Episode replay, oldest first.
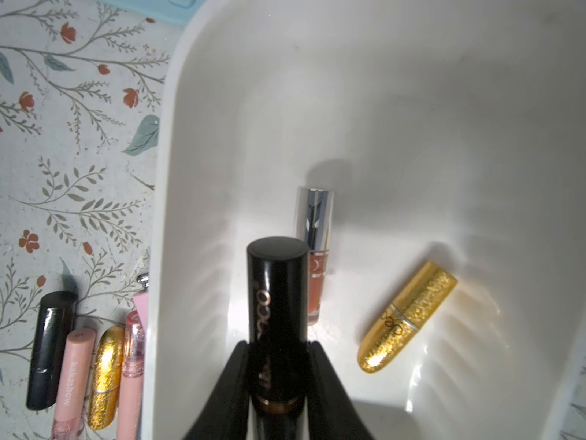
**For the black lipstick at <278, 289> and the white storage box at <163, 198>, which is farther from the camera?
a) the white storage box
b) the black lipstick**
a) the white storage box

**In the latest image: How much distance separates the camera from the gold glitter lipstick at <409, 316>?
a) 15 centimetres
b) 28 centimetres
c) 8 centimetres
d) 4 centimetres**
a) 15 centimetres

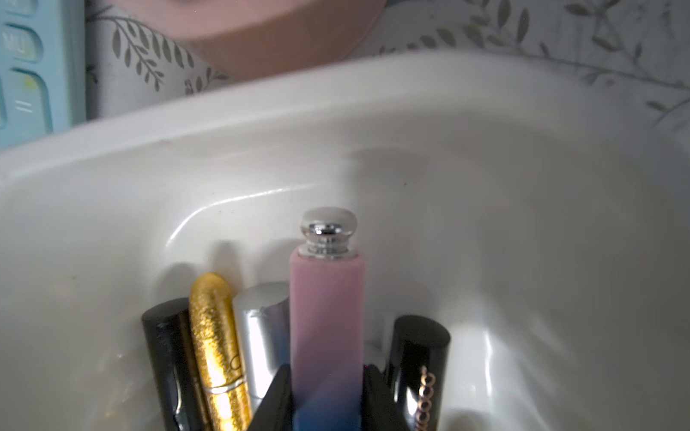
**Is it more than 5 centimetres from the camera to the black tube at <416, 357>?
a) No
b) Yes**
b) Yes

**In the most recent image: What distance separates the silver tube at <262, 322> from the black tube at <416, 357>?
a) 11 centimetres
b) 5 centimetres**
b) 5 centimetres

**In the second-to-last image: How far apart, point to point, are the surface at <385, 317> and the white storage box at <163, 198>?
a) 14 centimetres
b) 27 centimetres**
a) 14 centimetres

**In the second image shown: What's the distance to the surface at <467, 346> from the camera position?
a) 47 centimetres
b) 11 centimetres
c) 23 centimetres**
b) 11 centimetres

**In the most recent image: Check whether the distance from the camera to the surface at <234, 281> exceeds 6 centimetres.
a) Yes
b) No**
a) Yes

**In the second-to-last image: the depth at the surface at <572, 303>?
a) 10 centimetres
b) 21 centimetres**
a) 10 centimetres

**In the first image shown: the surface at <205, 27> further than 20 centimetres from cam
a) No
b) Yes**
a) No

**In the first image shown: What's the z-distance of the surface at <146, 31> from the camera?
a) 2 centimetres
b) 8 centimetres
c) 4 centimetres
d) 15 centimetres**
d) 15 centimetres

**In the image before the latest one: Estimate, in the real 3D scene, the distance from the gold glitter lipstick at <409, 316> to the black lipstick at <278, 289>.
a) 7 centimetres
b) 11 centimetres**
b) 11 centimetres

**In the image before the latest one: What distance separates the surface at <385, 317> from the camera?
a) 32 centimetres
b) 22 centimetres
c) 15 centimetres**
c) 15 centimetres

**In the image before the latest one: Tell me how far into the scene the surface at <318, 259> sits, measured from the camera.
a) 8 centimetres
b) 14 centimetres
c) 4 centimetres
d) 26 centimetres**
b) 14 centimetres

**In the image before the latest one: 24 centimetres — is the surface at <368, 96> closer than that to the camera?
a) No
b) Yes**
b) Yes

